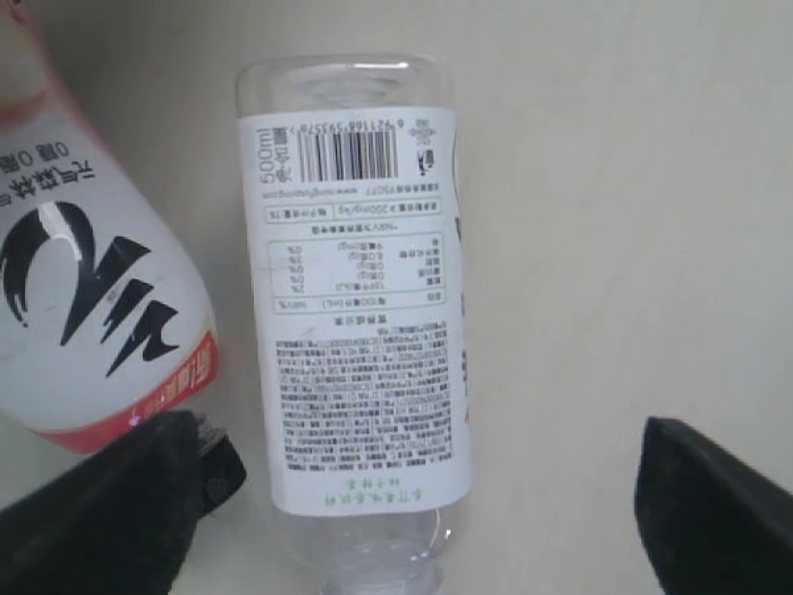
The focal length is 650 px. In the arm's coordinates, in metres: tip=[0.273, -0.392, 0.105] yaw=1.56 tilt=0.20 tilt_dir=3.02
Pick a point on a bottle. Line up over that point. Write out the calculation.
Bottle: pixel (357, 303)
Where the gripper would land: (422, 372)
Error right in the image ≈ -0.017 m
Error up in the image ≈ 0.019 m
Image right, in the arm's axes = (cos(yaw), sin(yaw)) = (cos(1.56), sin(1.56)) = (0.011, 1.000)
Image up, in the arm's axes = (-sin(yaw), cos(yaw)) = (-1.000, 0.011)
Move = error right · image right + error up · image up = -0.017 · (0.011, 1.000) + 0.019 · (-1.000, 0.011) = (-0.019, -0.017) m
Target = tip + move = (0.273, -0.392) + (-0.019, -0.017) = (0.254, -0.409) m
Length of the move = √((-0.019)² + (-0.017)²) = 0.025 m
Lined up to begin with (within 0.02 m)? 0.025 ≥ 0.02, so no
